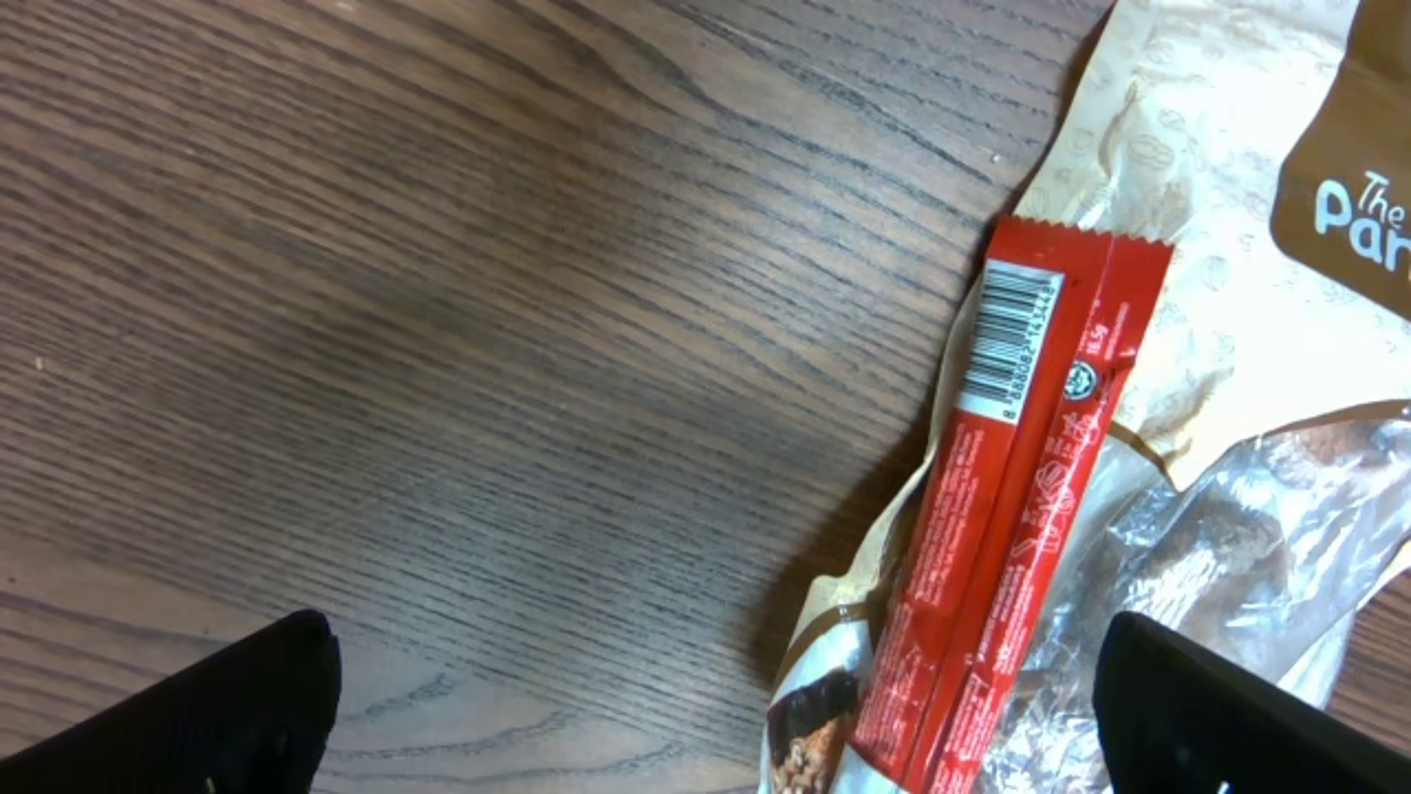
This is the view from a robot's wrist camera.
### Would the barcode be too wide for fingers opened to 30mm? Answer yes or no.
No.

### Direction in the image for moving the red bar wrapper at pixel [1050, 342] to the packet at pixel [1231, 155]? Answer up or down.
up

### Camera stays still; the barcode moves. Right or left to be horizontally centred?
left

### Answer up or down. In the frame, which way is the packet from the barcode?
up

